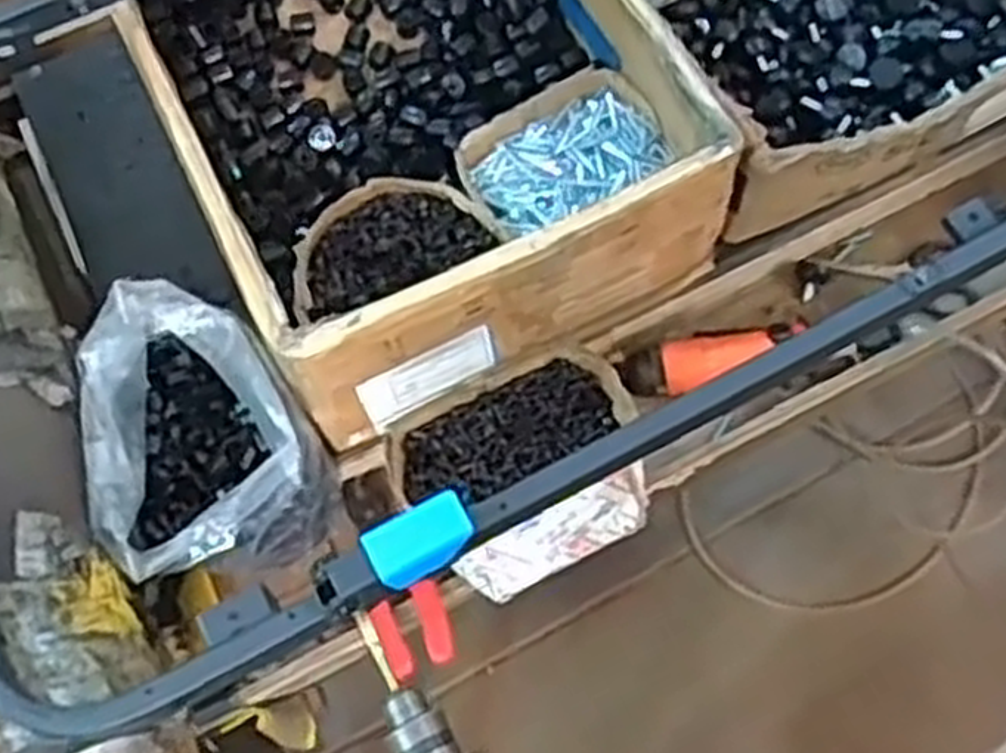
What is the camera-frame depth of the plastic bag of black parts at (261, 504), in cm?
81.9
